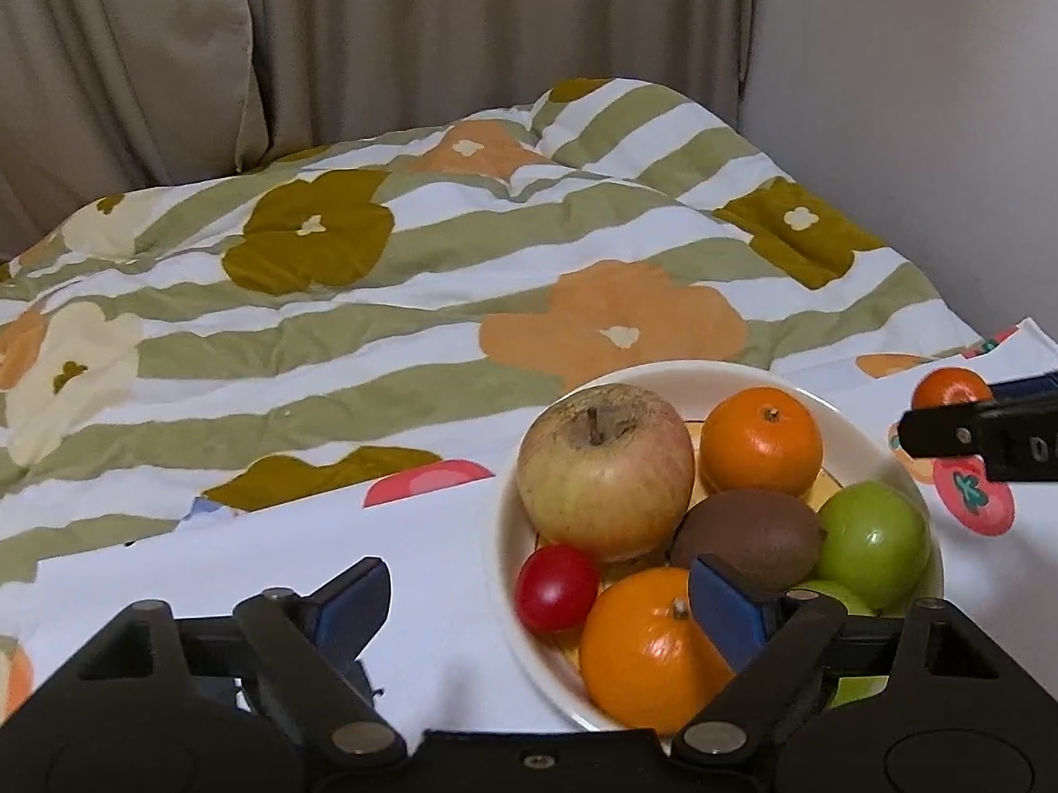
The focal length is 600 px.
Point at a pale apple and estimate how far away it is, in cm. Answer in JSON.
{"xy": [608, 458], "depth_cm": 21.8}
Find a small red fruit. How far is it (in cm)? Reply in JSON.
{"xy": [558, 581], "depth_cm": 21.2}
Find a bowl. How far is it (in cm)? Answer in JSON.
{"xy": [691, 386], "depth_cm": 29.8}
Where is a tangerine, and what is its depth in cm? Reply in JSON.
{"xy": [758, 437], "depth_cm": 24.8}
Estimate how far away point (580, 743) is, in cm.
6.2
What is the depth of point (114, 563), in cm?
26.3
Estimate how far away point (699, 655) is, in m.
0.18
